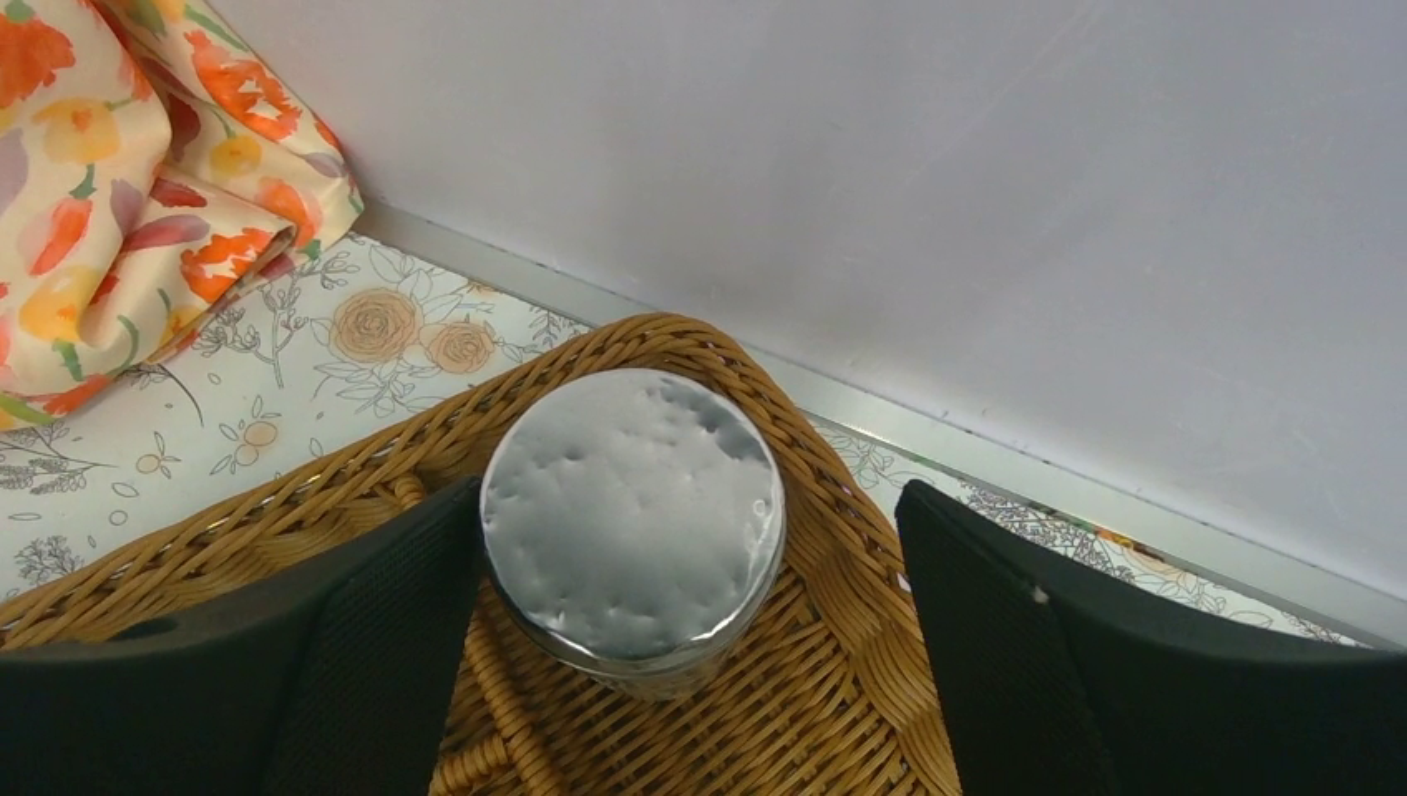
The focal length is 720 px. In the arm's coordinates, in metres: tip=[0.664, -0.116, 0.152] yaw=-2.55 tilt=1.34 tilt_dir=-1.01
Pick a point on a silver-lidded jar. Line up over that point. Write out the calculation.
Silver-lidded jar: pixel (632, 509)
Where the gripper would land: (696, 495)
Error right in the picture ≈ -0.013 m
Error up in the picture ≈ -0.010 m
Picture right, in the arm's axes = (cos(yaw), sin(yaw)) = (cos(-2.55), sin(-2.55)) = (-0.830, -0.558)
Picture up, in the arm's axes = (-sin(yaw), cos(yaw)) = (0.558, -0.830)
Move = error right × picture right + error up × picture up = -0.013 × (-0.830, -0.558) + (-0.010) × (0.558, -0.830) = (0.005, 0.016) m
Goal = tip + move = (0.664, -0.116) + (0.005, 0.016) = (0.669, -0.100) m
Length of the move = √(0.005² + 0.016²) = 0.017 m
Lined up already (within 0.02 m)? 0.017 < 0.02, so yes
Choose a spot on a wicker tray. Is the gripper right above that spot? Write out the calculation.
Wicker tray: pixel (813, 722)
Where the gripper would land: (696, 495)
Error right in the picture ≈ 0.054 m
Error up in the picture ≈ -0.038 m
Picture right, in the arm's axes = (cos(yaw), sin(yaw)) = (cos(-2.55), sin(-2.55)) = (-0.830, -0.558)
Picture up, in the arm's axes = (-sin(yaw), cos(yaw)) = (0.558, -0.830)
Move = error right × picture right + error up × picture up = 0.054 × (-0.830, -0.558) + (-0.038) × (0.558, -0.830) = (-0.066, 0.001) m
Goal = tip + move = (0.664, -0.116) + (-0.066, 0.001) = (0.598, -0.115) m
Length of the move = √((-0.066)² + 0.001²) = 0.066 m
Lined up (within 0.02 m)? 0.066 ≥ 0.02, so no
